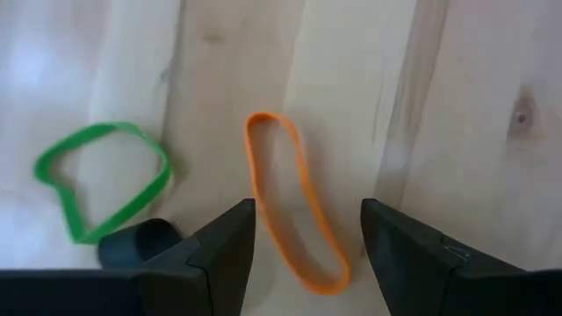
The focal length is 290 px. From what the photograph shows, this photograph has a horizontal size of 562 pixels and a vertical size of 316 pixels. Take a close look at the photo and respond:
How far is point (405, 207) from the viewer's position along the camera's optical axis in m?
0.113

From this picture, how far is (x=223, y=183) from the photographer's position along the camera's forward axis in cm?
12.2

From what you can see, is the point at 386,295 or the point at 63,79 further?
the point at 63,79

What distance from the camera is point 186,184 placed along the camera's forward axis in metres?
0.124

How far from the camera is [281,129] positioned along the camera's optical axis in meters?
0.118

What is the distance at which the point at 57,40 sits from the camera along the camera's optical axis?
13.0 cm

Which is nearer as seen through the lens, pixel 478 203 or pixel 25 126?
pixel 478 203

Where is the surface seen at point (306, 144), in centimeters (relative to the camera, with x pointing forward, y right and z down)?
(11.7, 0.9, -0.7)

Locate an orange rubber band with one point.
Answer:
(294, 215)

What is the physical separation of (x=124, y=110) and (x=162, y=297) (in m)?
0.109

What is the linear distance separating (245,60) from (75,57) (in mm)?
80

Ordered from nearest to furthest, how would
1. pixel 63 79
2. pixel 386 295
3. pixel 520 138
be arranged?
pixel 386 295 → pixel 520 138 → pixel 63 79

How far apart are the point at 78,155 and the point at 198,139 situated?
5.7 centimetres

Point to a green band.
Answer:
(100, 175)

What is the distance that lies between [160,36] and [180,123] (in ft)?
0.130

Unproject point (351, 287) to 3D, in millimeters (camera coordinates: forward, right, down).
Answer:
(116, 28, 52)

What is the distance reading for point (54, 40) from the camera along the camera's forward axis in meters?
0.130

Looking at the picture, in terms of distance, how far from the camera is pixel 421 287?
68mm

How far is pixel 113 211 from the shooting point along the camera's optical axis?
12.6 centimetres
